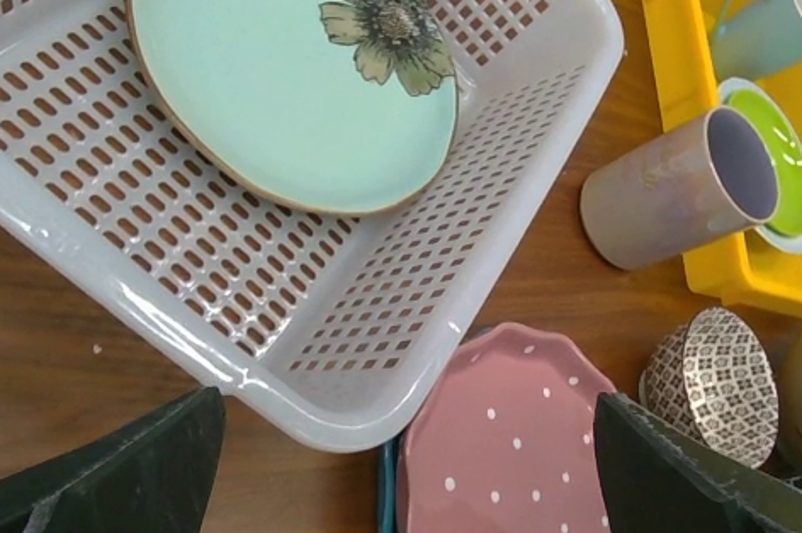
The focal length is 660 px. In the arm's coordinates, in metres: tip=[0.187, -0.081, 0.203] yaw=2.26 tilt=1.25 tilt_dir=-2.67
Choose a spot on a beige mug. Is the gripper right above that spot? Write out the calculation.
Beige mug: pixel (700, 184)
Spot straight below the gripper: (183, 464)
Offset right in the picture ≈ 0.274 m
Offset up in the picture ≈ 0.183 m
Picture right, in the arm's axes = (cos(yaw), sin(yaw)) = (cos(2.26), sin(2.26)) = (-0.636, 0.772)
Picture up, in the arm's axes = (-sin(yaw), cos(yaw)) = (-0.772, -0.636)
Move = offset right × picture right + offset up × picture up = 0.274 × (-0.636, 0.772) + 0.183 × (-0.772, -0.636) = (-0.316, 0.095) m
New position = tip + move = (0.187, -0.081) + (-0.316, 0.095) = (-0.129, 0.014) m
Length of the move = √((-0.316)² + 0.095²) = 0.330 m
Lined up (within 0.02 m)? 0.330 ≥ 0.02, so no
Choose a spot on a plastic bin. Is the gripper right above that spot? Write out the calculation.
Plastic bin: pixel (323, 319)
Spot straight below the gripper: (183, 464)
Offset right in the picture ≈ 0.057 m
Offset up in the picture ≈ 0.075 m
Picture right, in the arm's axes = (cos(yaw), sin(yaw)) = (cos(2.26), sin(2.26)) = (-0.636, 0.772)
Picture up, in the arm's axes = (-sin(yaw), cos(yaw)) = (-0.772, -0.636)
Move = offset right × picture right + offset up × picture up = 0.057 × (-0.636, 0.772) + 0.075 × (-0.772, -0.636) = (-0.094, -0.004) m
New position = tip + move = (0.187, -0.081) + (-0.094, -0.004) = (0.093, -0.085) m
Length of the move = √((-0.094)² + (-0.004)²) = 0.094 m
Lined up (within 0.02 m)? 0.094 ≥ 0.02, so no
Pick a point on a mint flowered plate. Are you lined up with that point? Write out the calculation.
Mint flowered plate: pixel (293, 53)
Spot straight below the gripper: (183, 464)
Offset right in the picture ≈ 0.028 m
Offset up in the picture ≈ 0.234 m
Picture right, in the arm's axes = (cos(yaw), sin(yaw)) = (cos(2.26), sin(2.26)) = (-0.636, 0.772)
Picture up, in the arm's axes = (-sin(yaw), cos(yaw)) = (-0.772, -0.636)
Move = offset right × picture right + offset up × picture up = 0.028 × (-0.636, 0.772) + 0.234 × (-0.772, -0.636) = (-0.198, -0.127) m
New position = tip + move = (0.187, -0.081) + (-0.198, -0.127) = (-0.011, -0.208) m
Length of the move = √((-0.198)² + (-0.127)²) = 0.235 m
Lined up (within 0.02 m)? 0.235 ≥ 0.02, so no
